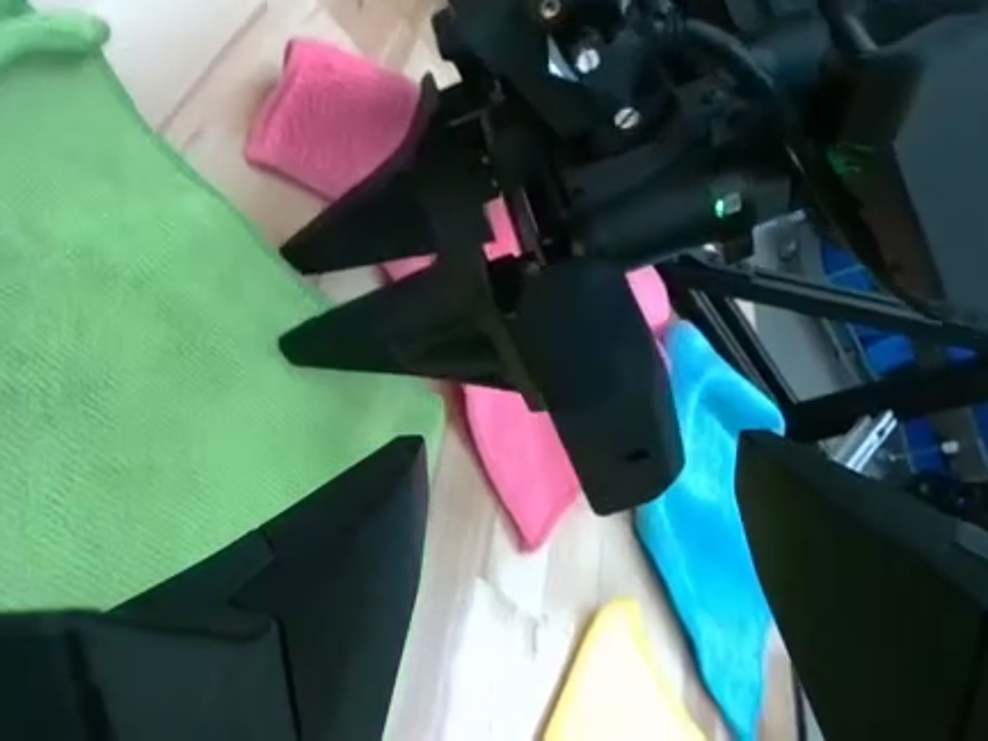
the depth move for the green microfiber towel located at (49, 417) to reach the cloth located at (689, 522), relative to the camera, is farther
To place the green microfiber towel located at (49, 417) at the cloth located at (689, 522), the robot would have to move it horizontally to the right in the image.
